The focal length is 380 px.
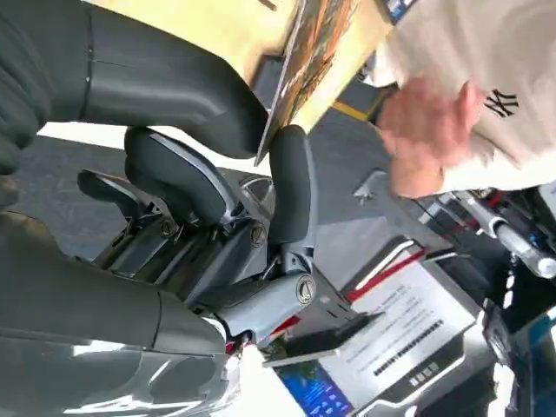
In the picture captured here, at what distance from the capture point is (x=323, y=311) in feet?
4.62

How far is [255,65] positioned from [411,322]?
7548 mm

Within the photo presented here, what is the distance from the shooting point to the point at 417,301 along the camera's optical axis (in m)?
7.18

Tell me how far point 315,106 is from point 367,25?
13.5 centimetres

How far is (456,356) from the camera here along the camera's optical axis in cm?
670.8

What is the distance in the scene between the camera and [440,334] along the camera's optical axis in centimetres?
692.7

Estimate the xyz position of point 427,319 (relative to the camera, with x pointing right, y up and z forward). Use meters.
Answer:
(2.828, -2.095, 7.048)

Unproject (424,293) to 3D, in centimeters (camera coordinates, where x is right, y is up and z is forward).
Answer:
(279.7, -162.2, 714.8)

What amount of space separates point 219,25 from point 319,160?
234.3cm

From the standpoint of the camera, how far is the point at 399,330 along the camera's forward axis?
7200 millimetres

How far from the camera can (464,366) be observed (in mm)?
6586

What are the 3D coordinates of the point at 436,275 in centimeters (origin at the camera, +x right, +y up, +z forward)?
(306.5, -130.5, 723.3)

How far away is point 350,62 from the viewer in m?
0.57

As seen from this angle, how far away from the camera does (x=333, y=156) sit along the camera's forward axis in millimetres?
2789

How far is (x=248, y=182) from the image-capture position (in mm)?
2170
